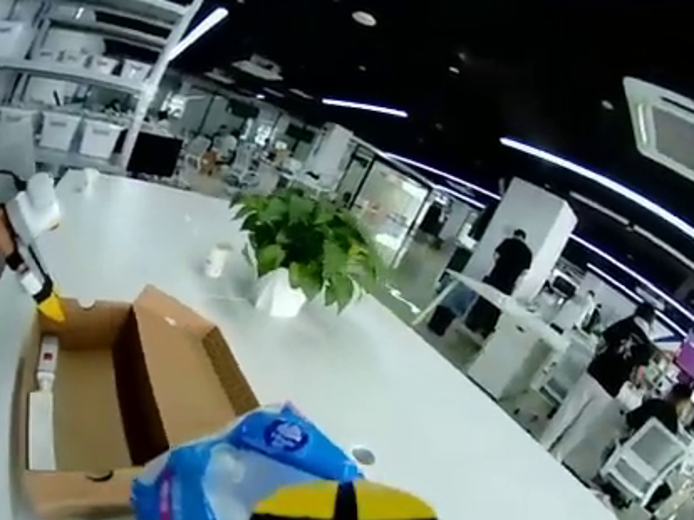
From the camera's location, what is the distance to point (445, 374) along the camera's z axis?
96.9cm

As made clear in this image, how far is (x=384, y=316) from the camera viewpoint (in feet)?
3.997

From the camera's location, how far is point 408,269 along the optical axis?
19.100ft

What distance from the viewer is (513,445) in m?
0.730

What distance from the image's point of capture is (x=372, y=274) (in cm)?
82.3

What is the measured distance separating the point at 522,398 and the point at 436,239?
357.3 cm

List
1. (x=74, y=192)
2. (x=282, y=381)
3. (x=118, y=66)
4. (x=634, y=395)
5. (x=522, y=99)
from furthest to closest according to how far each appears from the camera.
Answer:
(x=522, y=99)
(x=118, y=66)
(x=634, y=395)
(x=74, y=192)
(x=282, y=381)

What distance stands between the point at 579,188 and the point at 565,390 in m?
3.346

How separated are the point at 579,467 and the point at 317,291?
270.7cm

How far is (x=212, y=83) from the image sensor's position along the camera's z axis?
5733mm

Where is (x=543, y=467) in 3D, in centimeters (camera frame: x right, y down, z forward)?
(50.7, 50.1, 68.0)

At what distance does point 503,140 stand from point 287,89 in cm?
393.0

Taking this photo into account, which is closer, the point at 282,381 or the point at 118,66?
the point at 282,381

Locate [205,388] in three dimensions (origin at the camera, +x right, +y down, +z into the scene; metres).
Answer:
(-0.197, 0.172, 0.438)

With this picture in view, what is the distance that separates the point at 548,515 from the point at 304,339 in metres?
0.683

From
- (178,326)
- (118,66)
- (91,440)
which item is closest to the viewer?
(91,440)

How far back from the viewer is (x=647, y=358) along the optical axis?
5.932 ft

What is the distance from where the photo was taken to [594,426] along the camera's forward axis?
1.979m

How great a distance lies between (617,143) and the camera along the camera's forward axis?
95.91 inches

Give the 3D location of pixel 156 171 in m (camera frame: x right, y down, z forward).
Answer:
(-1.562, -0.787, 2.590)

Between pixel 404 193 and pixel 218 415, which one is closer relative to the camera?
pixel 218 415

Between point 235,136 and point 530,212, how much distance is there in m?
5.315

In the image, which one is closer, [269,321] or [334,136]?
[269,321]
